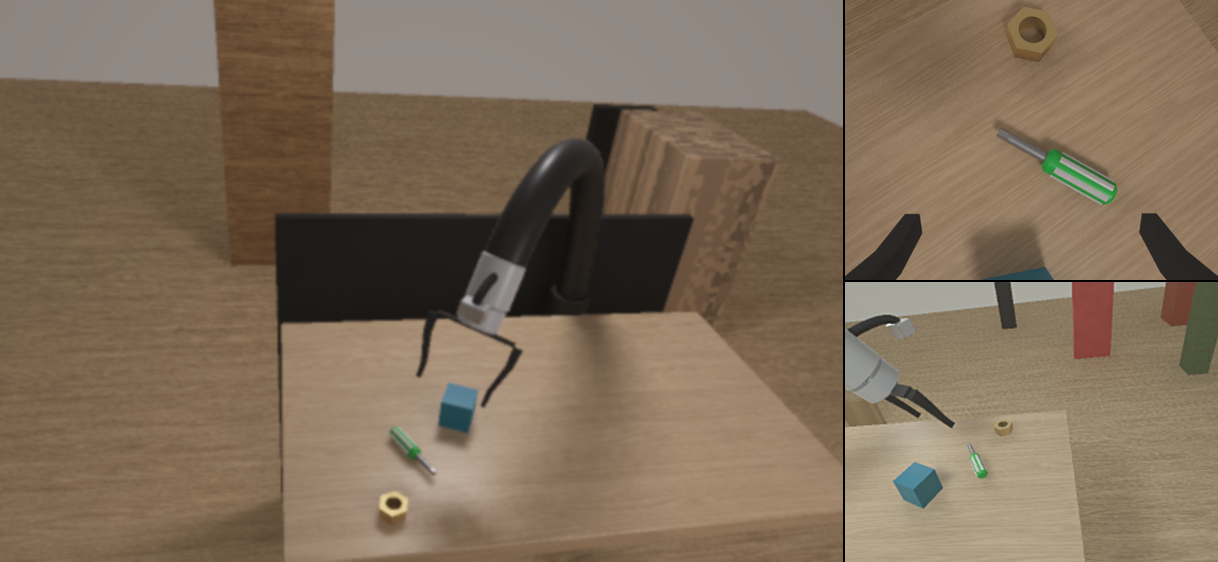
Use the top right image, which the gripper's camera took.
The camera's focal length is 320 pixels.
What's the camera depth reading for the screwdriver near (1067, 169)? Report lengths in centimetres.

approx. 25.6 centimeters

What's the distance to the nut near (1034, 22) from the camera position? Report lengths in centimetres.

approx. 28.4 centimeters

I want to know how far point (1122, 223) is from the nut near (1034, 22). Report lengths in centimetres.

approx. 19.3 centimeters

